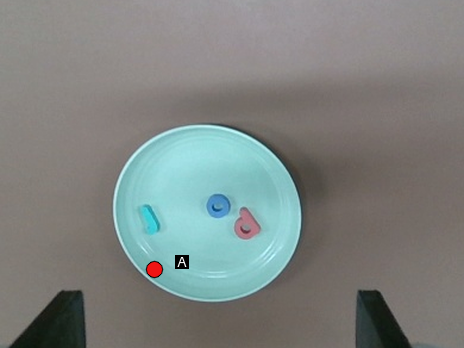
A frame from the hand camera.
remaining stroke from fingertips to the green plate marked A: 333 mm
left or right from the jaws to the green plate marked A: left
